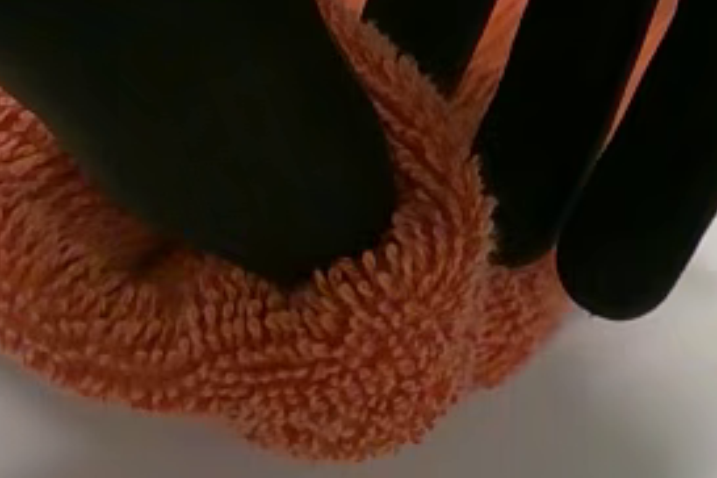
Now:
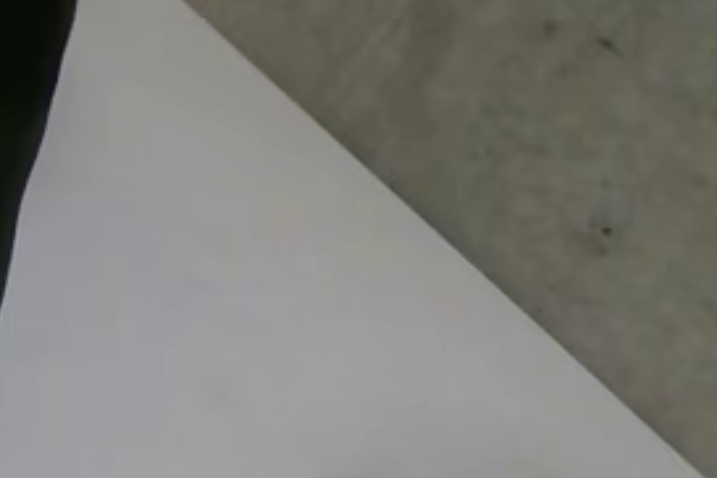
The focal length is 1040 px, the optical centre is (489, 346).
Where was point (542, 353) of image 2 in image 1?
out of view
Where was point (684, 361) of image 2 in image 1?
out of view
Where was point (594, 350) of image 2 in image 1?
out of view
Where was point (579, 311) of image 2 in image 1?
out of view
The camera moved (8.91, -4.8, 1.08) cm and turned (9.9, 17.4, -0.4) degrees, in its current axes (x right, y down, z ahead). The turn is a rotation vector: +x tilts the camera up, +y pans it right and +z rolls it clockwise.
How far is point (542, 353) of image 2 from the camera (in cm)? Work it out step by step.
In image 1: out of view, so can't triangulate
Estimated depth ≈ 65.7 cm
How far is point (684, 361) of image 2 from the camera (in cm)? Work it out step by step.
In image 1: out of view, so can't triangulate
Estimated depth ≈ 67.1 cm
